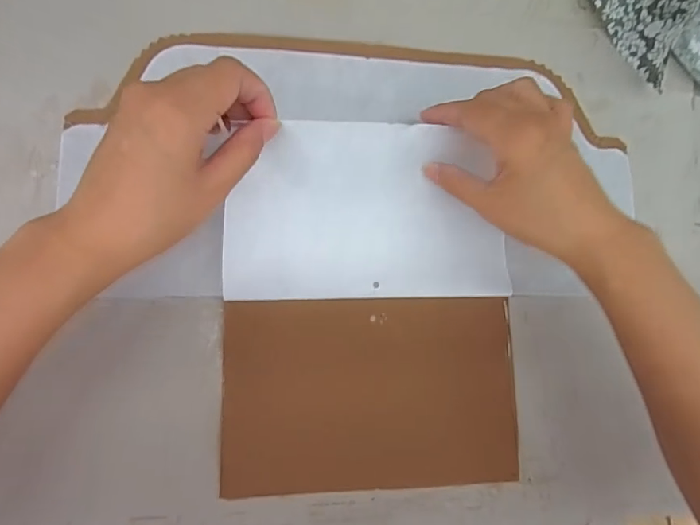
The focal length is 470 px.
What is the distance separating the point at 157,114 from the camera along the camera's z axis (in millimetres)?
211

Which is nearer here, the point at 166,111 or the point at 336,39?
the point at 166,111

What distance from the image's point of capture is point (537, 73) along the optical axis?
0.371 metres

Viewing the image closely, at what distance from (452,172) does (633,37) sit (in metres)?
0.213

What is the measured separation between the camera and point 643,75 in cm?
38.1

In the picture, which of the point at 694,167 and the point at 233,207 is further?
the point at 694,167

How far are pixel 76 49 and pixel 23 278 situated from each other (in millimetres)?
191

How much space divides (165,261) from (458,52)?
271mm

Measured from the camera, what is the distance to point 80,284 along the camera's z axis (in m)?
0.217

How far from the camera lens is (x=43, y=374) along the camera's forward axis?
1.000 feet

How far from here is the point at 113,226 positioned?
21.5 cm

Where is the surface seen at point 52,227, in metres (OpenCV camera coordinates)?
(-0.139, -0.016, 0.219)

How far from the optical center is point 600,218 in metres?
0.266

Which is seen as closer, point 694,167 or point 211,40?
point 211,40

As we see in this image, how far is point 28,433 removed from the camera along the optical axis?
11.74 inches

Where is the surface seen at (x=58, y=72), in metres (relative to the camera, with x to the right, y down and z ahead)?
(-0.197, -0.128, 0.317)

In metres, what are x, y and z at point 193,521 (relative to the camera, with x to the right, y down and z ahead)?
(-0.100, 0.165, 0.299)

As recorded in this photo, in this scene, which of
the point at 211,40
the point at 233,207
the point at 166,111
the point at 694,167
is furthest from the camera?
the point at 694,167

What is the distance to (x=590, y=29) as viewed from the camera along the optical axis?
38.5 centimetres

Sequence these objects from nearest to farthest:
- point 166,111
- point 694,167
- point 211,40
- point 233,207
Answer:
point 166,111 < point 233,207 < point 211,40 < point 694,167

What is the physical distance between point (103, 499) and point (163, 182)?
0.706 ft

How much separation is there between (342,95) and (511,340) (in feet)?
0.721

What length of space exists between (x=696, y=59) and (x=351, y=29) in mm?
271
